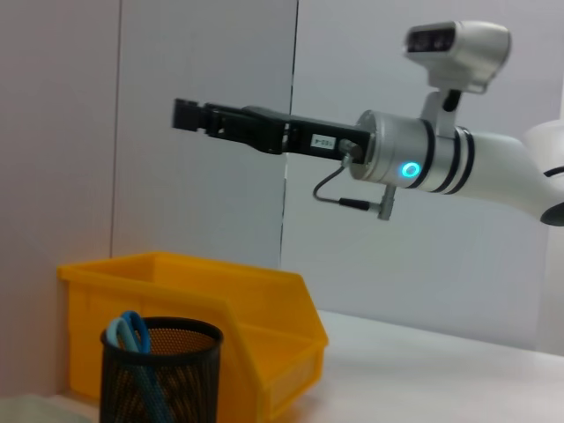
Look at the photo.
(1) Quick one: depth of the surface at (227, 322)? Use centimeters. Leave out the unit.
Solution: 41
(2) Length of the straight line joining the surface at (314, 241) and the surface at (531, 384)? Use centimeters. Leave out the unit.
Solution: 38
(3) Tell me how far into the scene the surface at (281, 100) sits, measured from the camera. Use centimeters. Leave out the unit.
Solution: 87
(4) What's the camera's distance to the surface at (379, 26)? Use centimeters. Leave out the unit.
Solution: 83
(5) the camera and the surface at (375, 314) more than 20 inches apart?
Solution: Yes
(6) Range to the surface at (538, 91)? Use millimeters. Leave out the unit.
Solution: 755
